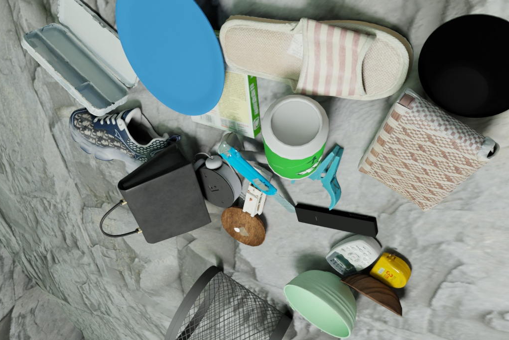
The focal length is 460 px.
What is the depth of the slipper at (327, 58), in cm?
58.8
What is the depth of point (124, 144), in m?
0.88
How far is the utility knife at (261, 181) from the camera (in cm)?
77.6
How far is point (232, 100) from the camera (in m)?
0.72
